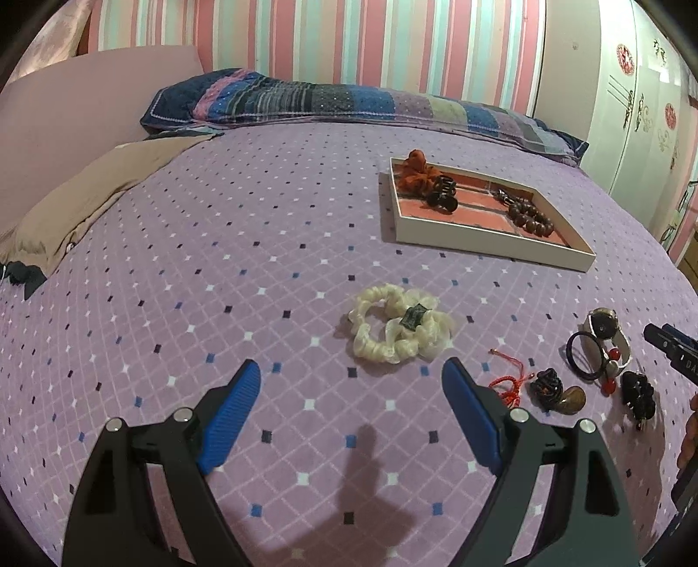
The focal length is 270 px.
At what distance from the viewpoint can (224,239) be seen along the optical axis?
293 millimetres

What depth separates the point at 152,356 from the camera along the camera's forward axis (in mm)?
170

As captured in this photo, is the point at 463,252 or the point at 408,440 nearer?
the point at 408,440

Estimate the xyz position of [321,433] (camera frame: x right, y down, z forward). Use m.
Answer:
(-0.017, 0.091, 0.148)

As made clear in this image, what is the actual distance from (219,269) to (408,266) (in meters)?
0.196

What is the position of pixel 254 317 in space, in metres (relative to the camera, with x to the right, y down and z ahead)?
(-0.079, 0.026, 0.211)

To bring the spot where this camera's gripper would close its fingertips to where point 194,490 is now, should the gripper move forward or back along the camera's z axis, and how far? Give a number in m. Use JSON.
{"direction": "back", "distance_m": 0.090}

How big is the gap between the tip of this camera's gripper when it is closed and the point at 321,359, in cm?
6.3

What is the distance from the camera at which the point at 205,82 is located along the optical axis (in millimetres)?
880

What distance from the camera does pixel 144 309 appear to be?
20.4 cm

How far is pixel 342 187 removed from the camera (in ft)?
1.383

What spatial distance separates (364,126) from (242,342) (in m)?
0.922

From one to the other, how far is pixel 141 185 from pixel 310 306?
564 mm

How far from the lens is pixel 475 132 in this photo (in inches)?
35.74

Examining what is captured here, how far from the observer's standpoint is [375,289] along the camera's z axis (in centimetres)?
20.2

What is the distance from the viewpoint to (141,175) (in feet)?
1.568

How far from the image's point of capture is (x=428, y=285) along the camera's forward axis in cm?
25.5

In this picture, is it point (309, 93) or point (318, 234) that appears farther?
point (309, 93)

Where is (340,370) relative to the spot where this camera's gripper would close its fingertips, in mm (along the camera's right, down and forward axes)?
(-6, 24, 52)

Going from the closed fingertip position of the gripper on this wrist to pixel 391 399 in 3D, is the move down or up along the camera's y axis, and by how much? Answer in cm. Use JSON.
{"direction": "down", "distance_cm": 4.1}

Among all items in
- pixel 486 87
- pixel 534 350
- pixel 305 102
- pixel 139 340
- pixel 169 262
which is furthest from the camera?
pixel 486 87

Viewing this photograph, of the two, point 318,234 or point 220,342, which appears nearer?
point 220,342

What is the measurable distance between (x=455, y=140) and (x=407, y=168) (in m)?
0.599

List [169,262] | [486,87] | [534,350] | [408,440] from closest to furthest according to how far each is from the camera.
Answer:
[408,440], [534,350], [169,262], [486,87]

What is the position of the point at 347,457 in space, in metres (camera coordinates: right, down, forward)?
(-0.001, 0.103, 0.138)

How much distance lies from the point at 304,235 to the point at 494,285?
0.221 m

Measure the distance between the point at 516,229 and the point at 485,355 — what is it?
27.2cm
